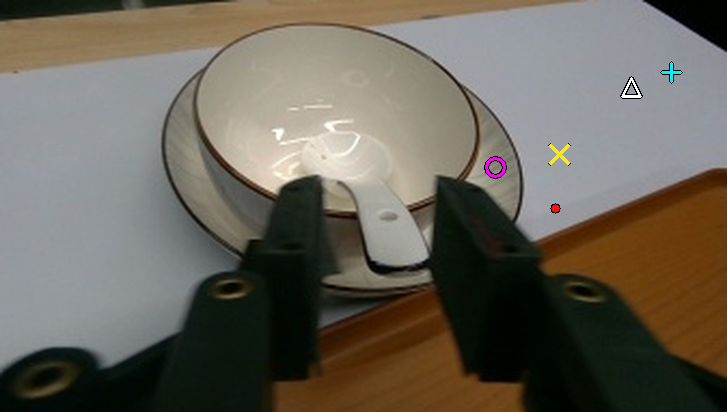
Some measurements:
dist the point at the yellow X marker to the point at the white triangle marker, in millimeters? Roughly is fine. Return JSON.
{"value_mm": 136}
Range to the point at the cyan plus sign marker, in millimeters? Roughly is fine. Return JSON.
{"value_mm": 427}
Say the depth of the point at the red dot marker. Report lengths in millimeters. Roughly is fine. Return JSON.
{"value_mm": 279}
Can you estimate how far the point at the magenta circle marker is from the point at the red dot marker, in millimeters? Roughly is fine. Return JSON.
{"value_mm": 52}
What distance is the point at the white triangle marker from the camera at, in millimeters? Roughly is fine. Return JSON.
{"value_mm": 393}
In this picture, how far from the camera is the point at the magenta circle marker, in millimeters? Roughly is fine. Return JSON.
{"value_mm": 256}
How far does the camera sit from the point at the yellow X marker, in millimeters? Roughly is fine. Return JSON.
{"value_mm": 314}
